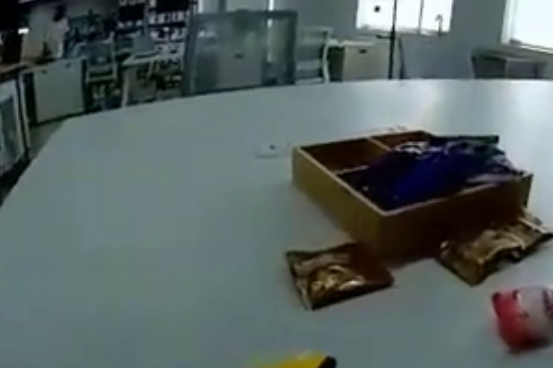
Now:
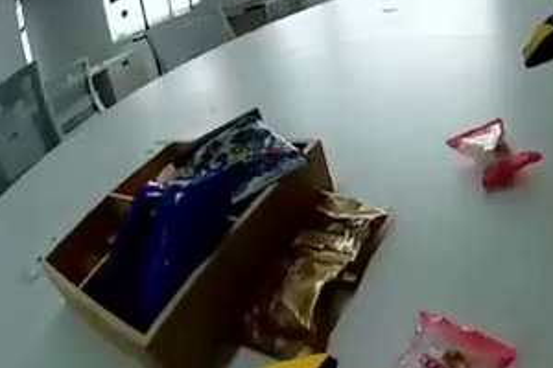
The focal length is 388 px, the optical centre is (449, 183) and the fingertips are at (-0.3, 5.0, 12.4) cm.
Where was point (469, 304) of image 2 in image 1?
out of view
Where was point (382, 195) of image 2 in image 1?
out of view
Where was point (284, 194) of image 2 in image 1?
[500, 191]
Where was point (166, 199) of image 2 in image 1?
[426, 158]
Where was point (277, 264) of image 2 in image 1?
[475, 227]
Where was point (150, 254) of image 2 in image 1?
[403, 178]
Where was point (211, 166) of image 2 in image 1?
[457, 154]
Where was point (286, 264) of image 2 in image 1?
[482, 229]
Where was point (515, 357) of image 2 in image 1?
out of view
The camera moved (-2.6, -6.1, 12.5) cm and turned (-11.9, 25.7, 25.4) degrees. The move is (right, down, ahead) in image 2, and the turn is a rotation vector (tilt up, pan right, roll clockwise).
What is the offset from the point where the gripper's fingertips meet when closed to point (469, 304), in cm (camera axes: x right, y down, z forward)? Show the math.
In image 1: out of view, so can't triangulate
Estimated depth ≈ 20.6 cm
Right of the camera ≈ 1.1 cm
Down from the camera ≈ 6.7 cm
From the fingertips = (right, down, depth) - fingertips = (1.1, 6.7, 20.6) - (-0.3, 5.0, 12.4) = (1.4, 1.7, 8.2) cm
Is that point where the fingertips would close? no
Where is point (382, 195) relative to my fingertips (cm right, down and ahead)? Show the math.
In image 1: out of view, so can't triangulate
Estimated depth ≈ 29.9 cm
Right of the camera = (x - centre x) × depth / focal length = (382 - 449) × 29.9 / 388 = -5.2 cm
Down from the camera = (y - centre y) × depth / focal length = (195 - 183) × 29.9 / 388 = 0.9 cm
From the fingertips = (right, down, depth) - fingertips = (-5.2, 0.9, 29.9) - (-0.3, 5.0, 12.4) = (-4.9, -4.1, 17.5) cm
Is that point where the fingertips would close? no
